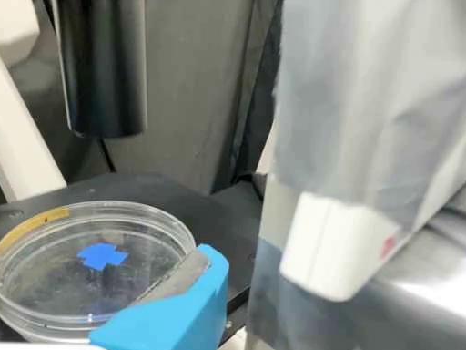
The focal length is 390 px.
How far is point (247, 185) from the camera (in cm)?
86.1
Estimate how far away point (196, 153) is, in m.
1.130
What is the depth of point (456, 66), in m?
0.085
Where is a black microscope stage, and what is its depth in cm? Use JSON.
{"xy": [188, 192], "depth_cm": 34.1}
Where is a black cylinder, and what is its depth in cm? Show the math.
Position in the image: (104, 72)
Endpoints: (61, 69), (145, 68)
Span in the image = √((145 - 61)² + (69 - 68)²) = 84 px
Physical span ≈ 4.4 cm
Distance = focal length · physical span / span in the image = 390 · 4.4 / 84 = 20.4 cm
